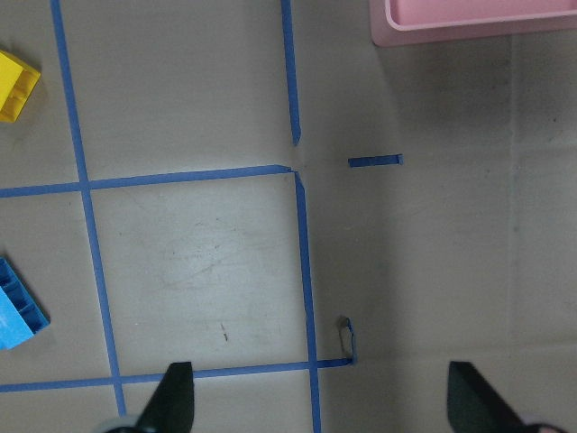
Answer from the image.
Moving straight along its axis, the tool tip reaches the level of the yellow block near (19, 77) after 0.277 metres.
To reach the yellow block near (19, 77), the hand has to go left.
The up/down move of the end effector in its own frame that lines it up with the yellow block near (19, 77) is 0.169 metres up.
